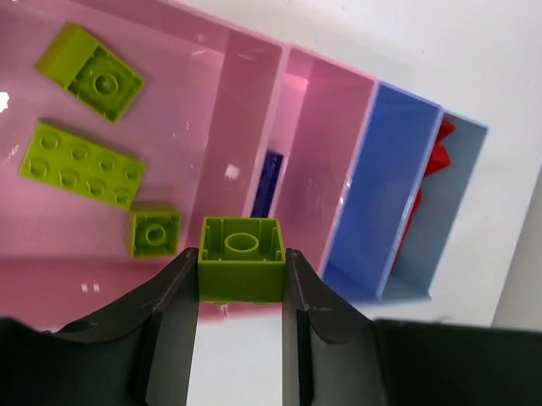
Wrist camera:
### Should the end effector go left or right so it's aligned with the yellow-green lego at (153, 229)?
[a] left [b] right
[a]

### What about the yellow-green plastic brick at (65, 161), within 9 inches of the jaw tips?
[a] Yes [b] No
[a]

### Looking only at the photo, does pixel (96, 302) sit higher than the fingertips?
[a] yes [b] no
[b]

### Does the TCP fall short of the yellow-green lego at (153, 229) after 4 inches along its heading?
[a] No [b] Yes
[a]

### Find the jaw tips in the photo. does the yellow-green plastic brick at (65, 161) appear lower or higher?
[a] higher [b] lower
[a]

